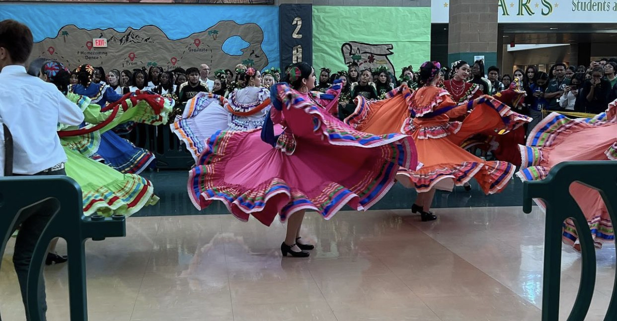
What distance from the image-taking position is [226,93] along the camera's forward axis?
957cm

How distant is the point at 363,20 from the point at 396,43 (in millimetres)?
941

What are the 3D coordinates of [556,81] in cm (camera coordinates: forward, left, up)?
(1044, -417, 133)

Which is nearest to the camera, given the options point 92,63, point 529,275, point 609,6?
point 529,275

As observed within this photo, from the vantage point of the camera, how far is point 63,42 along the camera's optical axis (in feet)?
44.4

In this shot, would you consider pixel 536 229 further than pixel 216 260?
Yes

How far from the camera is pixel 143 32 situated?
1385 cm

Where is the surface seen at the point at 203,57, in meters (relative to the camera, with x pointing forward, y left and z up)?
(14.14, 2.39, 2.35)

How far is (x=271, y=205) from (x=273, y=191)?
0.19 metres

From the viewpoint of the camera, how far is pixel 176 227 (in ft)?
19.4

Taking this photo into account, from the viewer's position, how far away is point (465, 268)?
4.57m

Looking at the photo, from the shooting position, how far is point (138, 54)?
1389 cm

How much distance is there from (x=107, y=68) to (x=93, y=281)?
34.0ft

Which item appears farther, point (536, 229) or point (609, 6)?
point (609, 6)

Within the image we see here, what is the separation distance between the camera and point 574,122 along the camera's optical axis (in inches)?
204

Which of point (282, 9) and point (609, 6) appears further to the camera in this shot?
point (609, 6)

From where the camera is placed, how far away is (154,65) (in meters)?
14.0

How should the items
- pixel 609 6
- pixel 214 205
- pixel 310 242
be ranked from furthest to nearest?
1. pixel 609 6
2. pixel 214 205
3. pixel 310 242

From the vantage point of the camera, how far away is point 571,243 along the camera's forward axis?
462cm

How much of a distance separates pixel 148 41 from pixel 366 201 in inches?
412

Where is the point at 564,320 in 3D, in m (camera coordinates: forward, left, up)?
(3.67, -1.51, -0.95)

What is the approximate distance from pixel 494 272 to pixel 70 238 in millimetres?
3260

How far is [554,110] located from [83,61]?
9750 mm
